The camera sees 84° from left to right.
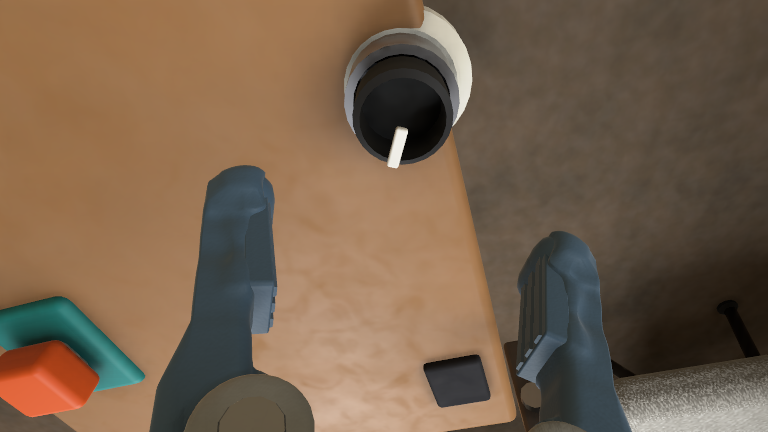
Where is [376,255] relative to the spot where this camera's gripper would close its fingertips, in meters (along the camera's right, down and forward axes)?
(-0.010, 0.021, 0.148)

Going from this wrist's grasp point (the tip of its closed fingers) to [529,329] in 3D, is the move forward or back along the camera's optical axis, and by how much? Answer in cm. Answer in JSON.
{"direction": "back", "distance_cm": 2.3}

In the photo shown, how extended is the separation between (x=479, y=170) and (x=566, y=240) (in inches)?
40.53

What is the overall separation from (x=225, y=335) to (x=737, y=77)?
1.271 meters

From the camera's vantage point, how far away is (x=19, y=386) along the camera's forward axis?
0.287 metres

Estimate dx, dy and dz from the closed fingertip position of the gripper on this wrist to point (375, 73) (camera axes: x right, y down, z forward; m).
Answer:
(-0.009, -0.061, 0.048)

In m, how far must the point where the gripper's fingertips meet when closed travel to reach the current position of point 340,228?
0.140

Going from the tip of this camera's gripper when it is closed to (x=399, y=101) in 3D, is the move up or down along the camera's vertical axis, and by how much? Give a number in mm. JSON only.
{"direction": "up", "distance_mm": 55}

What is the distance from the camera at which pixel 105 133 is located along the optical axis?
225 mm

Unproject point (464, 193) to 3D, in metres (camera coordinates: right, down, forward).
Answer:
(0.047, -0.013, 0.248)

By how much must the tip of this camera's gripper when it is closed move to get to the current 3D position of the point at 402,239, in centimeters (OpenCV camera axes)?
(0.6, 1.1, 14.0)

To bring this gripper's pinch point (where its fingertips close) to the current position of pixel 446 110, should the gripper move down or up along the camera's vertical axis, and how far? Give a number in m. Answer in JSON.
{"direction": "up", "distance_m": 0.047}

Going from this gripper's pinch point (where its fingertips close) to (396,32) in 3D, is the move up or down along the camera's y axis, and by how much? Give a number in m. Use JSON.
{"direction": "up", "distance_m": 0.088}

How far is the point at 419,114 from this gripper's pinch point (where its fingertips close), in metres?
0.088

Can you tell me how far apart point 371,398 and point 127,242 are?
0.224 meters

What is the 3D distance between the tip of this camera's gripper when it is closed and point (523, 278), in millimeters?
37

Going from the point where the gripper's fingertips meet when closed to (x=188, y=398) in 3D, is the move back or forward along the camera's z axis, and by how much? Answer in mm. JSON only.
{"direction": "back", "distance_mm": 59}

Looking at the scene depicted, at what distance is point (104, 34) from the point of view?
19.7 centimetres

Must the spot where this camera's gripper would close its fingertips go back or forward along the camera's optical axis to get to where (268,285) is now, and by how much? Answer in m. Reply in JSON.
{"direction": "back", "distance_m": 0.039}

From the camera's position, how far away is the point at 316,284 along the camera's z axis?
0.286 metres
